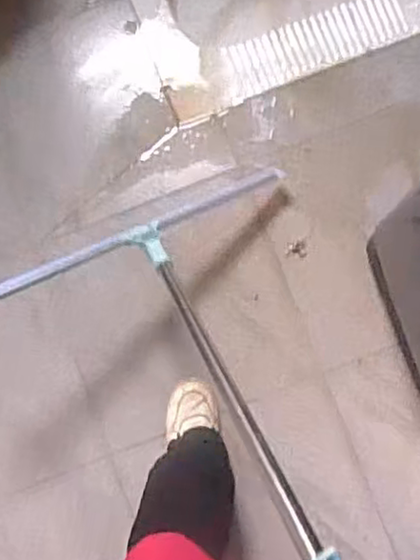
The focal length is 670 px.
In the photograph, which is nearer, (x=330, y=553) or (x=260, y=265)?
(x=330, y=553)

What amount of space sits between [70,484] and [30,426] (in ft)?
0.417

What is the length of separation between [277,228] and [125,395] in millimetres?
420

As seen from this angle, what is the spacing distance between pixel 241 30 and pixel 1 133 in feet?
1.688

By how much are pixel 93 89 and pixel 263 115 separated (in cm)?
33.1

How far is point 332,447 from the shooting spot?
116.5 centimetres

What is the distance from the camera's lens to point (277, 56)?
1306mm

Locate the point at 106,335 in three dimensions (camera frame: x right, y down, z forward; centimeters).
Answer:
(-19.5, 10.7, 124.6)

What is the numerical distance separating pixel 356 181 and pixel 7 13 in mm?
766

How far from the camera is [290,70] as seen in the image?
1295mm

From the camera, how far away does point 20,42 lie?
1358mm

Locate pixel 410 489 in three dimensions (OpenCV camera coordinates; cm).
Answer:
(35.4, 37.0, 116.2)

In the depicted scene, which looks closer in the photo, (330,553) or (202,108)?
(330,553)

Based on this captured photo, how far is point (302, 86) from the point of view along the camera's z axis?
1.285 meters

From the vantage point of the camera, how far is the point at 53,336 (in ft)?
4.037

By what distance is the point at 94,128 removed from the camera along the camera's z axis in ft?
4.207

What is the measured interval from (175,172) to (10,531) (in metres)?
0.717

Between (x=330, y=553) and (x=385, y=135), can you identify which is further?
(x=385, y=135)

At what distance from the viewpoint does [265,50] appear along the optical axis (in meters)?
1.313

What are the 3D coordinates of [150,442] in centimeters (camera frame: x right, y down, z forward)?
(-11.0, 30.4, 122.8)

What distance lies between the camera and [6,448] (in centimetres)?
118.1
